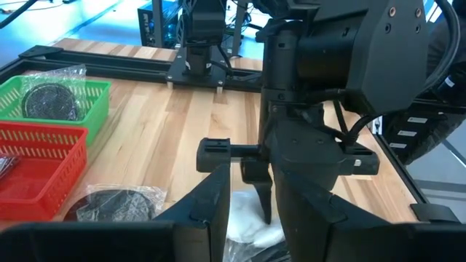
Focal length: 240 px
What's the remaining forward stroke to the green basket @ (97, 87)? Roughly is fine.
300 mm

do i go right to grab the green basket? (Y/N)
N

